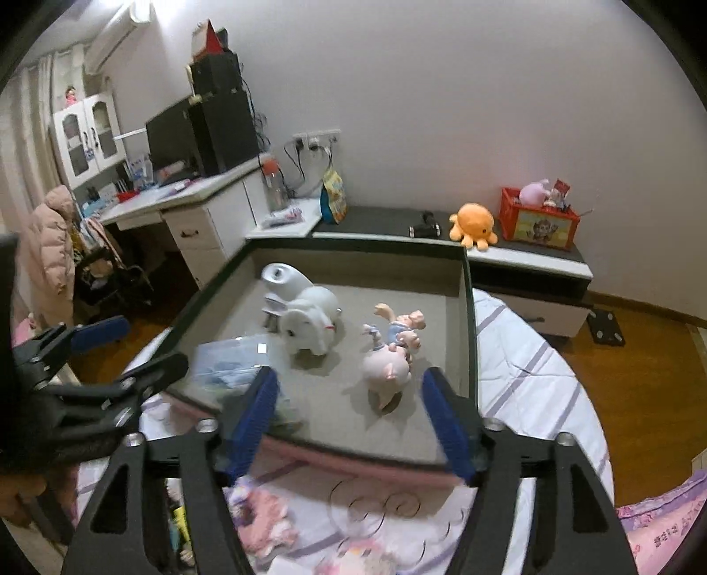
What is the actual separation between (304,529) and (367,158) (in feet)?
4.171

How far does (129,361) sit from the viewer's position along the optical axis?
1.227 meters

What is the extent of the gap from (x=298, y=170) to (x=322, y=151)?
0.170 meters

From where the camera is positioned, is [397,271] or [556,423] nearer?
[556,423]

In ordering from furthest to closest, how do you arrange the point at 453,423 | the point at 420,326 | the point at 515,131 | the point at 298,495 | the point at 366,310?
the point at 515,131 > the point at 366,310 > the point at 420,326 > the point at 298,495 > the point at 453,423

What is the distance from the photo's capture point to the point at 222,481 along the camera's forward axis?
0.192ft

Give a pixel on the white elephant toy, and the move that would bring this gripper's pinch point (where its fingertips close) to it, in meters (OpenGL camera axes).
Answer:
(309,327), offset (-0.034, 0.016, -0.104)

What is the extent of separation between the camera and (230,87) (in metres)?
0.841

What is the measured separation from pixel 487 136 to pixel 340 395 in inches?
45.85

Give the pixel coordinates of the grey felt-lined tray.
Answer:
(465,320)

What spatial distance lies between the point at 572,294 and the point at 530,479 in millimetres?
1020

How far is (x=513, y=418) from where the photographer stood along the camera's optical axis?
0.183 m

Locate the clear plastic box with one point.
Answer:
(230, 358)

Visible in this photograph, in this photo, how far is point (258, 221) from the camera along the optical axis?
1.201m

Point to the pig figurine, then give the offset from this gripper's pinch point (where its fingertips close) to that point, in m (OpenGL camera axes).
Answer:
(390, 354), offset (0.031, -0.002, -0.072)

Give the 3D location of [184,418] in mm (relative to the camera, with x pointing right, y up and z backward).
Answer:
(-162, -114, -218)

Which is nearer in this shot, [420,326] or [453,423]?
[453,423]

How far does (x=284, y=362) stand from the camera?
0.258 meters

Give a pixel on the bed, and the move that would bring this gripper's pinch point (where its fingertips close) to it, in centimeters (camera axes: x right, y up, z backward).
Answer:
(534, 376), offset (17.5, -3.2, -7.7)

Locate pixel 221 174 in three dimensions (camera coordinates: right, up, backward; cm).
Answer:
(-54.1, 55.2, -98.4)

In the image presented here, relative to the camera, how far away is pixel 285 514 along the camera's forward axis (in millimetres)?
143

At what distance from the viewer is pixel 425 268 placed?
0.303 m
